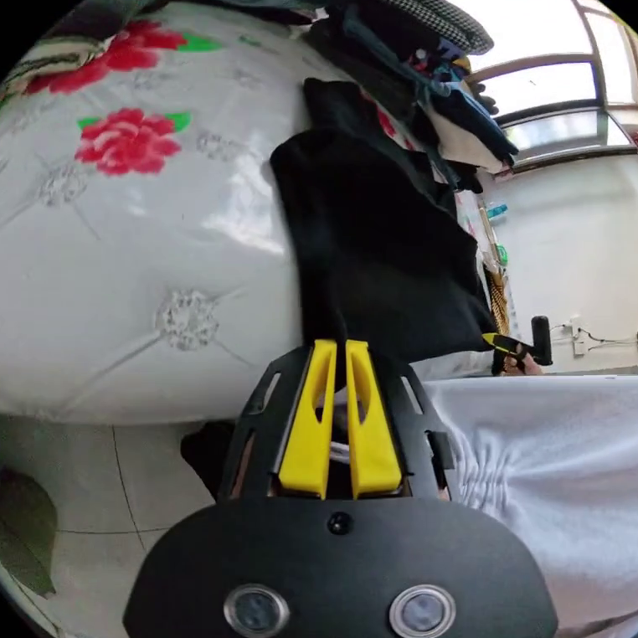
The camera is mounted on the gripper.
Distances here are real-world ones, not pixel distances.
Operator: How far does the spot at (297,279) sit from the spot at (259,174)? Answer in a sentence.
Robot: Measured in 3D, the distance from the spot at (259,174) to the spot at (297,279) is 111mm.
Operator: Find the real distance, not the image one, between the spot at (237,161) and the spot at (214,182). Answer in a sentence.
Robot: A string stretched from the spot at (237,161) to the spot at (214,182) would measure 39mm.
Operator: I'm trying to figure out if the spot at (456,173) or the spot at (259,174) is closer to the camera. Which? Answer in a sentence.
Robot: Between the spot at (456,173) and the spot at (259,174), the lens is nearest to the spot at (259,174).
